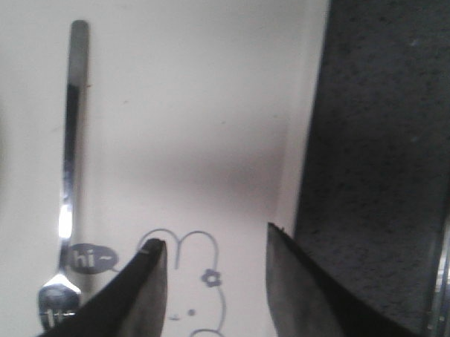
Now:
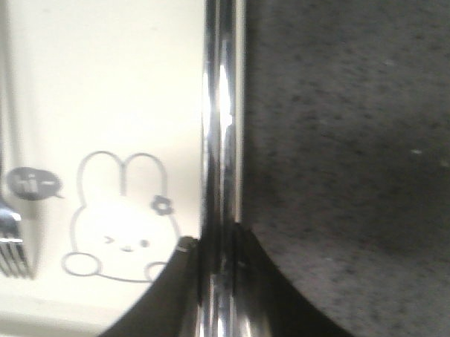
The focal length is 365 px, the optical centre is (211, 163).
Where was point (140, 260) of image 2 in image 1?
[186, 328]
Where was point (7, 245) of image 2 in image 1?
[64, 318]
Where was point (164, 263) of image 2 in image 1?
[211, 331]
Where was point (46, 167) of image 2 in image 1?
[106, 243]
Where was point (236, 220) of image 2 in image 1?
hidden
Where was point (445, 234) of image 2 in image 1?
out of view
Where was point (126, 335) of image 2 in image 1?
on the gripper
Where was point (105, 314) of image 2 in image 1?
out of view
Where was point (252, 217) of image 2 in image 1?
hidden
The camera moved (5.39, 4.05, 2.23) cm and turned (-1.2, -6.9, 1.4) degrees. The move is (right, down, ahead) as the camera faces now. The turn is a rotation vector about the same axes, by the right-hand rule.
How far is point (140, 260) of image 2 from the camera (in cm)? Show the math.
Match in image 1: (186, 328)
Lens distortion: small
With the camera's turn undone = (186, 328) rotated by (1.2, 6.9, -1.4) degrees = (234, 319)
Shift in x = 234 - 140 = 94 px
Pixels from centre = 234 - 211 = 23 px
Depth = (focal length × move right - pixels from centre × move ahead) / shift = (365 × 5.39 - 23 × 2.23) / 94 = (1967.35 - 51.29) / 94 = 1916.06 / 94 = 20.4 cm
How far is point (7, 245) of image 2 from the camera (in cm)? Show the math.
Match in image 1: (64, 318)
Lens distortion: small
With the camera's turn undone = (64, 318) rotated by (1.2, 6.9, -1.4) degrees = (117, 306)
Shift in x = 117 - 7 = 110 px
Pixels from centre = 117 - 211 = -94 px
Depth = (focal length × move right - pixels from centre × move ahead) / shift = (365 × 5.39 - (-94) × 2.23) / 110 = (1967.35 - (-209.62)) / 110 = 2176.97 / 110 = 19.8 cm
